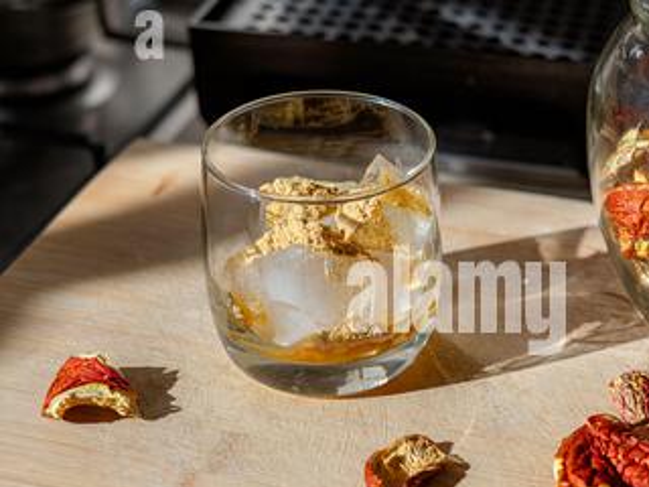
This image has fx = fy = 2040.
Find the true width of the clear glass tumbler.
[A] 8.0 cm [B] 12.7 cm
A
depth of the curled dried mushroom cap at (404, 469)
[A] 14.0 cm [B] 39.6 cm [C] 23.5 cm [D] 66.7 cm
D
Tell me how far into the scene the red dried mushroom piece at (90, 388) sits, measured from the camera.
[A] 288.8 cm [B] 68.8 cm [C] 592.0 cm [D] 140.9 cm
B
